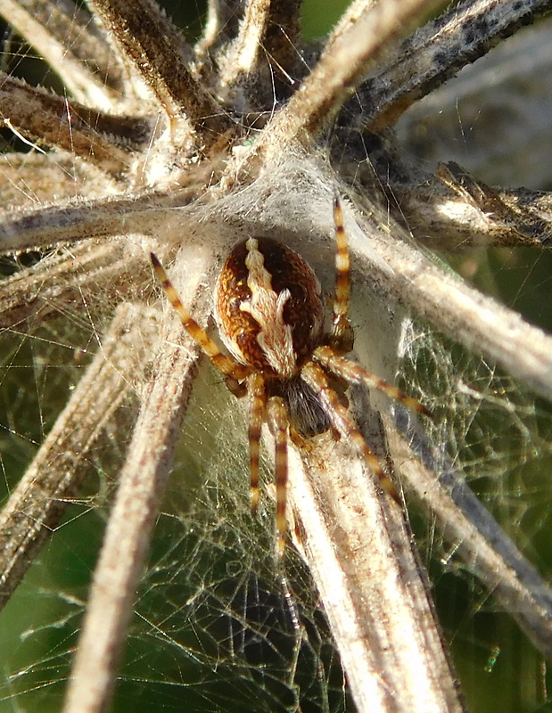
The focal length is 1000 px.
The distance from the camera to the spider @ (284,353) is 0.052 m.
